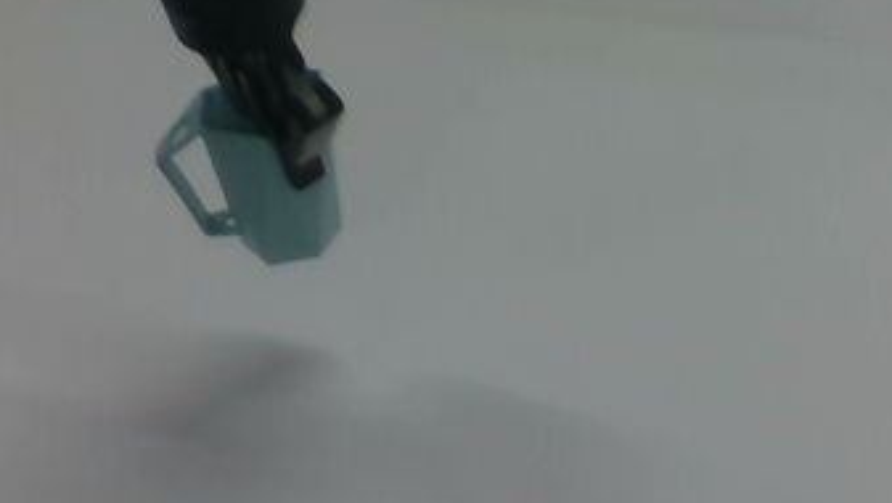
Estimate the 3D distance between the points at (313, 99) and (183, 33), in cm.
7.6
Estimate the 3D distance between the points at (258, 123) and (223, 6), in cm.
11.9
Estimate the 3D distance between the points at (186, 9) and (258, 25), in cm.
3.8
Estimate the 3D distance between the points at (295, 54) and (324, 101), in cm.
3.0
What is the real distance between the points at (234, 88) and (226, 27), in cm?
8.0
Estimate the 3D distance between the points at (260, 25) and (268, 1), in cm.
1.4
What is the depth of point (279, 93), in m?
0.881
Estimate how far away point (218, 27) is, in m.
0.836
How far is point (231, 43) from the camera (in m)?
0.844
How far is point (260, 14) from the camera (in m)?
0.839
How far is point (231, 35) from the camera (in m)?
0.840
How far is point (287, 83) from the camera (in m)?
0.866
